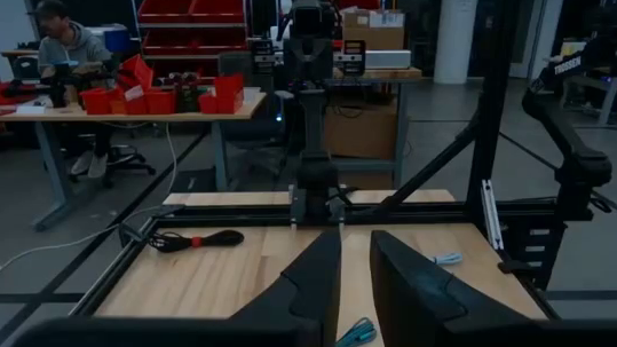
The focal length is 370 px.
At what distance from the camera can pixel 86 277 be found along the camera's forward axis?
2198 millimetres

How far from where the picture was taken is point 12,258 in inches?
95.43

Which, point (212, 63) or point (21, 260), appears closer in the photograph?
point (21, 260)

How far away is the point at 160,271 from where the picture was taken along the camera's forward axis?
2.349ft

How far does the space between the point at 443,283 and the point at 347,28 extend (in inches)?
116.02

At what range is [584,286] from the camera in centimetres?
199.9

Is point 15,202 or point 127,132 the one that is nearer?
point 15,202

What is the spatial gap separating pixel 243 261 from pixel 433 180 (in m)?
2.89

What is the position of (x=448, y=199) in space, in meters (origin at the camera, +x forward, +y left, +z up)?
(0.945, -0.364, -0.069)

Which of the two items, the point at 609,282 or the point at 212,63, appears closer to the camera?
the point at 609,282

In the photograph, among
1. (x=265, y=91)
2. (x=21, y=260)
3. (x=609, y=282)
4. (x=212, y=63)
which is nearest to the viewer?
(x=609, y=282)

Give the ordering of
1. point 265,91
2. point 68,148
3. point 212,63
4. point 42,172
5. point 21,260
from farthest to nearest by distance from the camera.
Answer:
point 212,63
point 42,172
point 68,148
point 265,91
point 21,260

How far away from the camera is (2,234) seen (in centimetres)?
271.2

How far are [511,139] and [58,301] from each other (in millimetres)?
4681

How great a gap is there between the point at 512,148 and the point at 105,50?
420.3 cm

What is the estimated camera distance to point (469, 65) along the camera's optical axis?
234.59 inches

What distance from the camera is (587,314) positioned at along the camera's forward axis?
5.903 ft

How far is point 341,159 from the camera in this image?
281.4 centimetres

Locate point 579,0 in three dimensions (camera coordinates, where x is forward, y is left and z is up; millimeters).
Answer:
(5237, -3959, 2525)

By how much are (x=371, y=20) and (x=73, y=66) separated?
85.71 inches

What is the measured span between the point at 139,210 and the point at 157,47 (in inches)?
98.62

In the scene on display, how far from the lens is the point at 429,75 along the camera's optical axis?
5961 mm

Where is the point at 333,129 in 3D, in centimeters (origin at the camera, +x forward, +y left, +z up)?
(276.3, -19.0, 32.1)
